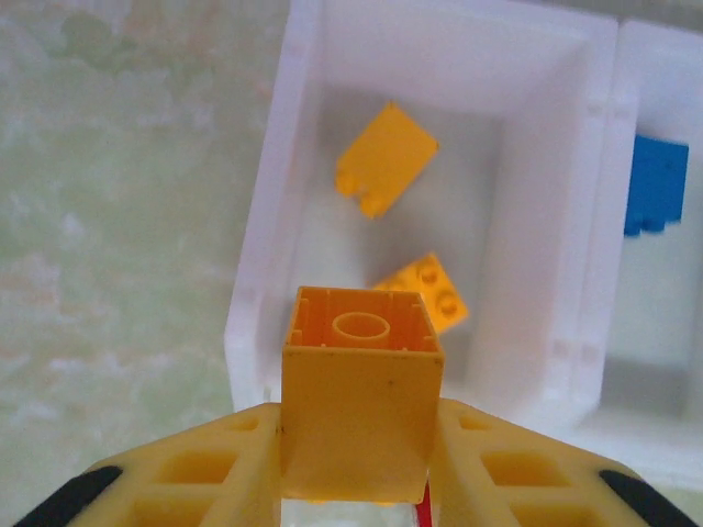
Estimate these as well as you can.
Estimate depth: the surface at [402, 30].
About 170 millimeters.
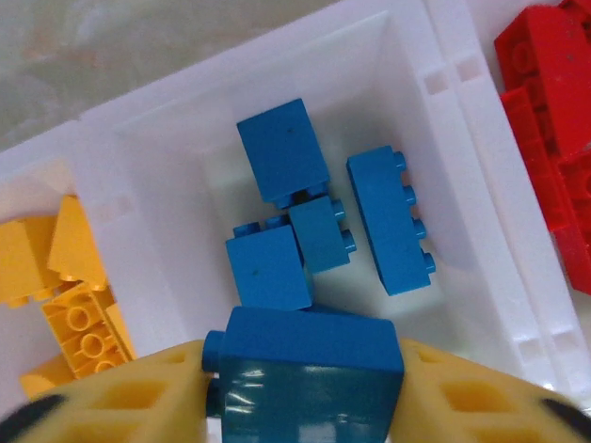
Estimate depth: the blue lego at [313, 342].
About 79 millimeters.
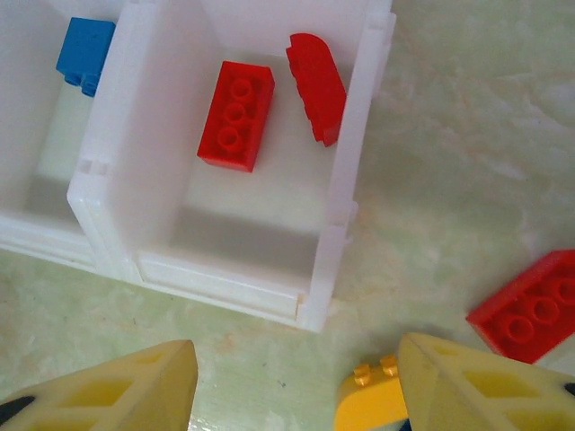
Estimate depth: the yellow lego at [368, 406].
About 176 millimeters.
